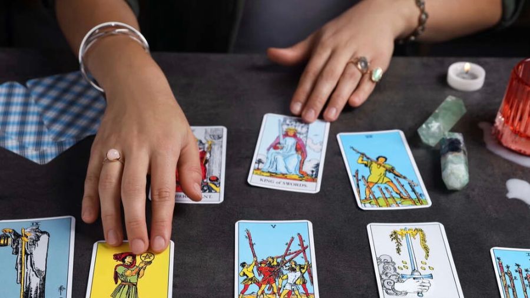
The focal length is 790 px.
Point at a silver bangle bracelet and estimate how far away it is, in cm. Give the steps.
Location: (103, 33)
Edge pixels: (79, 63), (131, 26)
Apparent span = √((131 - 79)² + (63 - 26)²) = 64 px
True span ≈ 6.4 cm
Distance from the camera = focal length × true span / apparent span = 790 × 6.4 / 64 = 79.0 cm
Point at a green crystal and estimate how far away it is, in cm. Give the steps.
Location: (454, 161)
Edge pixels: (451, 132), (456, 189)
Apparent span = √((456 - 451)² + (189 - 132)²) = 57 px
True span ≈ 5.1 cm
Distance from the camera = focal length × true span / apparent span = 790 × 5.1 / 57 = 70.7 cm
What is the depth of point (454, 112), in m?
0.774
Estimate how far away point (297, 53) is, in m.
0.841
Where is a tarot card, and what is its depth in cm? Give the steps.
Location: (383, 171)
Edge pixels: (347, 133), (417, 207)
Apparent span = √((417 - 347)² + (207 - 133)²) = 102 px
True span ≈ 9.3 cm
Distance from the camera = focal length × true span / apparent span = 790 × 9.3 / 102 = 72.0 cm
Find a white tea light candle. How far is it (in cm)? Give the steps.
Location: (466, 76)
Edge pixels: (447, 75), (484, 78)
Apparent span = √((484 - 447)² + (78 - 75)²) = 37 px
True span ≈ 3.9 cm
Distance from the camera = focal length × true span / apparent span = 790 × 3.9 / 37 = 83.3 cm
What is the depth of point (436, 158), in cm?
73.7
